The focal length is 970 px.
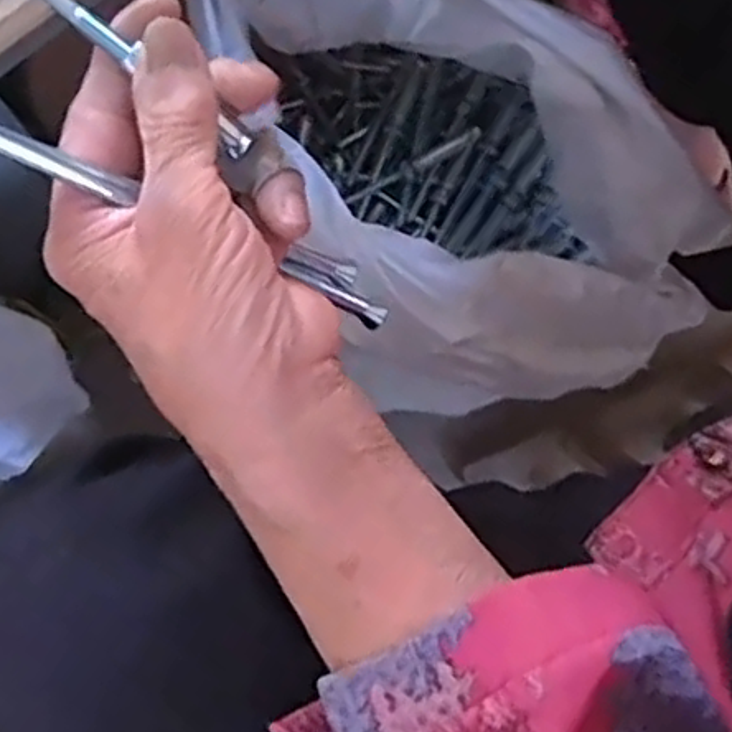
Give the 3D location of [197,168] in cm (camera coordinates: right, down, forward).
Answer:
(-4.8, -5.6, 26.7)

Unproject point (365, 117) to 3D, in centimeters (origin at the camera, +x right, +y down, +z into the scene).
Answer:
(0.0, -18.3, 69.9)

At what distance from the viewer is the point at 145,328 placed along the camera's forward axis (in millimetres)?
266

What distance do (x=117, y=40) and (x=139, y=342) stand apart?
0.310 feet

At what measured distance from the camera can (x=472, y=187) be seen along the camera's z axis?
66.0 cm

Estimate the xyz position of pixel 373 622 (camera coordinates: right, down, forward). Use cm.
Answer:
(0.2, 7.1, 28.3)

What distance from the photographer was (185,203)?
0.260m

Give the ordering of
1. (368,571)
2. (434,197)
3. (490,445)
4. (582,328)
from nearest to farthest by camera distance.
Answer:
(368,571) → (582,328) → (434,197) → (490,445)

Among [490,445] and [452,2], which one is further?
[490,445]

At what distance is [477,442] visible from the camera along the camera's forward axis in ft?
2.607

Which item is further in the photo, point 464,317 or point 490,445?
point 490,445

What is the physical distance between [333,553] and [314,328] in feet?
0.209

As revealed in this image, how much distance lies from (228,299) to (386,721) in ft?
0.411

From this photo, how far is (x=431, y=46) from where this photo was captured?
56.2 centimetres

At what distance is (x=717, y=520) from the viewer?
40.4 cm

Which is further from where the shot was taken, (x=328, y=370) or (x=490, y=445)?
(x=490, y=445)

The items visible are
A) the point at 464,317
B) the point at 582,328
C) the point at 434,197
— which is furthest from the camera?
the point at 434,197

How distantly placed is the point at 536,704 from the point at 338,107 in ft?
1.703

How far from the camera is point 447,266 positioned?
0.473 metres

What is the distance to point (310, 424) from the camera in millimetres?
277

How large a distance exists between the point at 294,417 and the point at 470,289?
0.217 meters

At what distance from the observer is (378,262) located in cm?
45.7

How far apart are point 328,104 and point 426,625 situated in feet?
1.662
